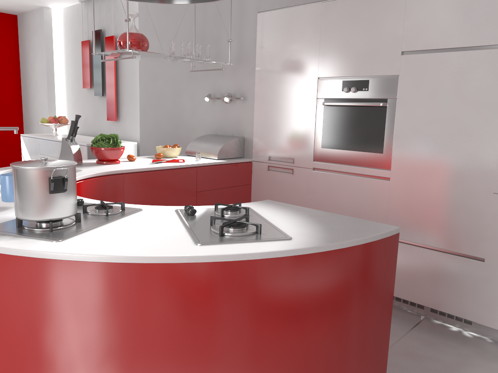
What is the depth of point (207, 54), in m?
3.381
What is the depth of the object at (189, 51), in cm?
328.3
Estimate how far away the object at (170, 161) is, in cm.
320.8
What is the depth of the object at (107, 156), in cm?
298.2
